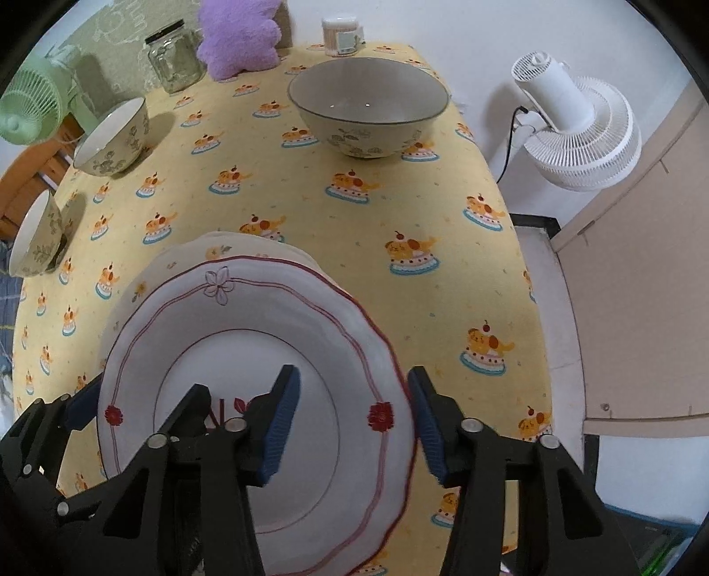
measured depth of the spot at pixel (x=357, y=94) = 20 cm.
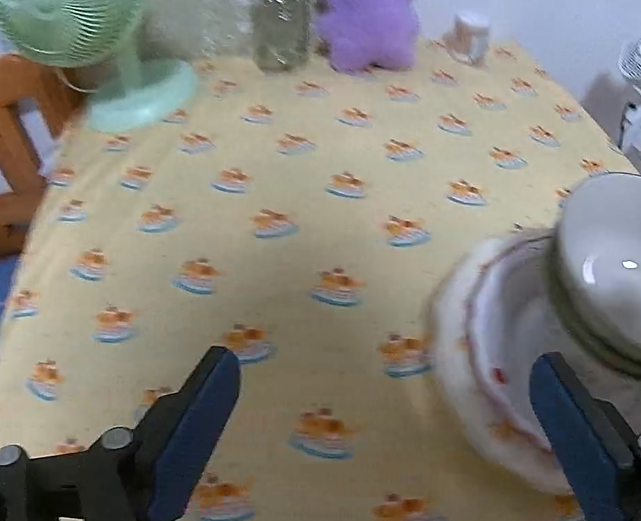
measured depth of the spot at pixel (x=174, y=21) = 54 cm.
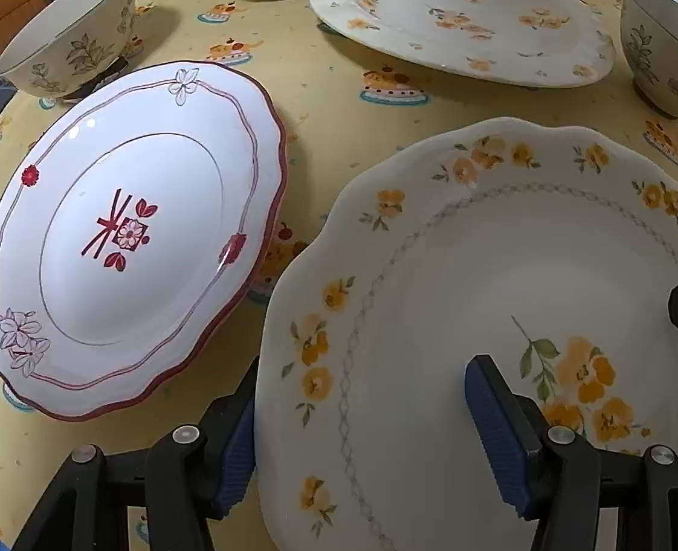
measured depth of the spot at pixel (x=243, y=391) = 10 cm.
